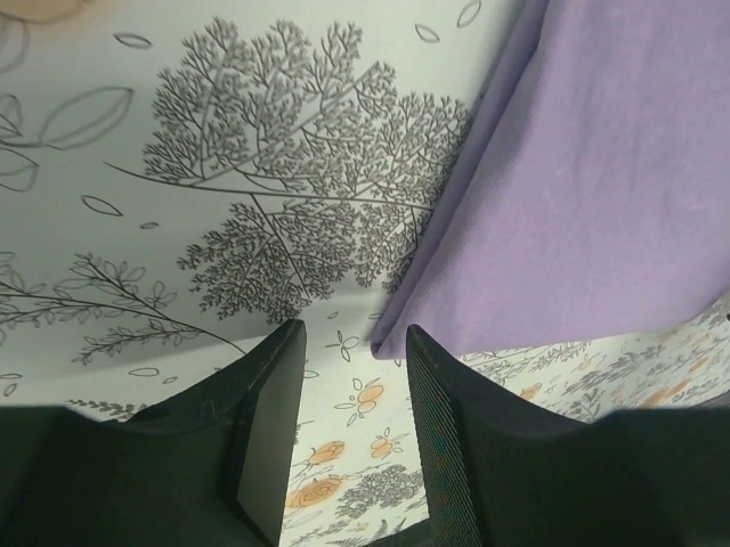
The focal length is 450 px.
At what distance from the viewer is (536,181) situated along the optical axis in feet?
0.465

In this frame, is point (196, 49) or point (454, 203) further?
point (454, 203)

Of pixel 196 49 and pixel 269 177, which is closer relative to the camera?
pixel 196 49

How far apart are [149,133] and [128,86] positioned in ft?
0.034

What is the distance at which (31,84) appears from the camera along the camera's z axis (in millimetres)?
83

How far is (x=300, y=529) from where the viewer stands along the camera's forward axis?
0.877ft

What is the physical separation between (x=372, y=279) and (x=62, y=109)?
0.327 feet

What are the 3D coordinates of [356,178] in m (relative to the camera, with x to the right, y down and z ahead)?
(0.000, -0.028, 0.127)

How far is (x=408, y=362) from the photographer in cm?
12.9

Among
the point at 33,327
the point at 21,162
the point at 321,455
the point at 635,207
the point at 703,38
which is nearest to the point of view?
the point at 21,162

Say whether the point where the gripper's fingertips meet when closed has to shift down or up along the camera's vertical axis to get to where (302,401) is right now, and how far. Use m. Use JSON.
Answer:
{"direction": "down", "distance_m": 0.033}

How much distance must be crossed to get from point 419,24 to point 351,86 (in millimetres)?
21

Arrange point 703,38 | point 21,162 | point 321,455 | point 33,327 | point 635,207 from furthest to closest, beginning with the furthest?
1. point 321,455
2. point 635,207
3. point 703,38
4. point 33,327
5. point 21,162

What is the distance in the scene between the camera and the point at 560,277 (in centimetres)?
18.1

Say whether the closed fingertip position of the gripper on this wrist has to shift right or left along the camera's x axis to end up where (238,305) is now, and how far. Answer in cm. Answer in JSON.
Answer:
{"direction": "left", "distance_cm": 3.5}

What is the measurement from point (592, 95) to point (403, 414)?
16.5 centimetres

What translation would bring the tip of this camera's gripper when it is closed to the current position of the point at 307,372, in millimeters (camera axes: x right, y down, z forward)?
(-17, 19, 24)

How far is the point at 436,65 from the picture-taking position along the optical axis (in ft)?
0.378

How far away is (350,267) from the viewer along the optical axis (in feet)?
0.486

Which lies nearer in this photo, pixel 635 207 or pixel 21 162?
pixel 21 162

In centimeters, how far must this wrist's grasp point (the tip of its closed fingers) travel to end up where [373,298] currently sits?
1.8

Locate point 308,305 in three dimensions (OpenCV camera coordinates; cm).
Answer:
(-1.6, 1.0, 15.1)

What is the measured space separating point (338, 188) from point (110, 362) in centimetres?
8.4

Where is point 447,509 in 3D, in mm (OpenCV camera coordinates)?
(16, 40, 77)

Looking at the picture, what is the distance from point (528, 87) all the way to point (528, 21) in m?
0.016

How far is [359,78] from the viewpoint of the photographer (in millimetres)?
109

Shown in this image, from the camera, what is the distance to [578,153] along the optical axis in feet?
0.478
